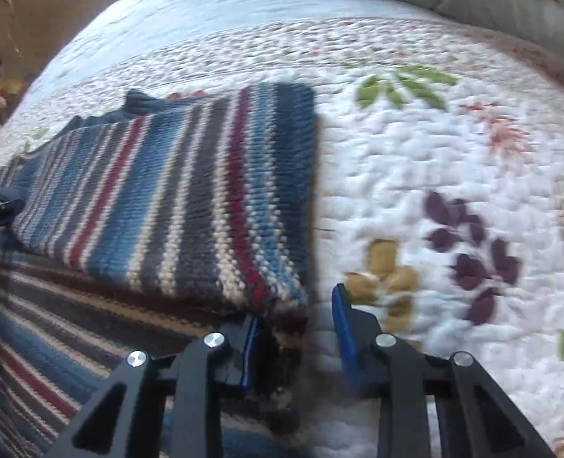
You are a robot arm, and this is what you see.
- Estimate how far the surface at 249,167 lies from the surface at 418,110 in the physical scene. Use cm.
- 15.5 cm
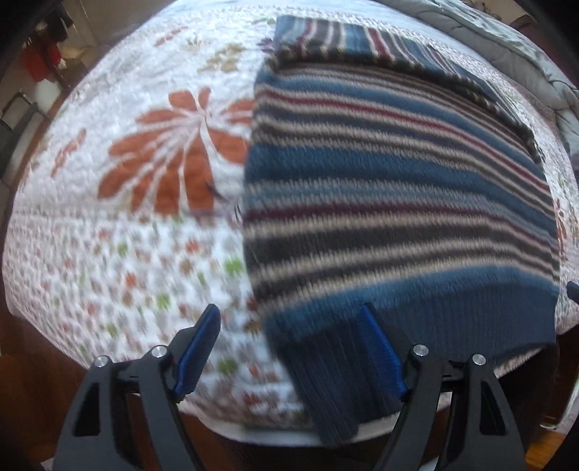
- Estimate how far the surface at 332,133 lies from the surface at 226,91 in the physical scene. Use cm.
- 12.6 cm
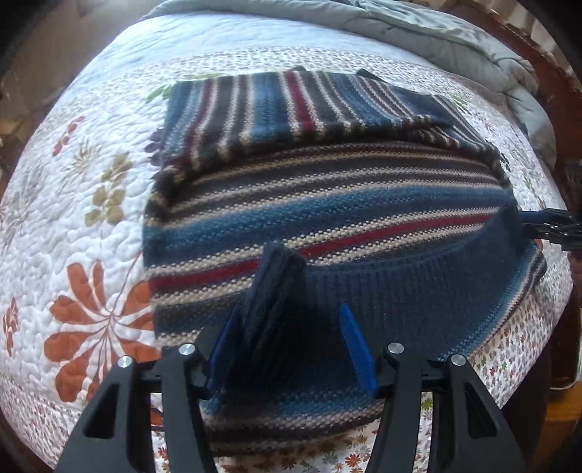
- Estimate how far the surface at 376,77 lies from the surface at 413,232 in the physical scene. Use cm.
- 31.8 cm
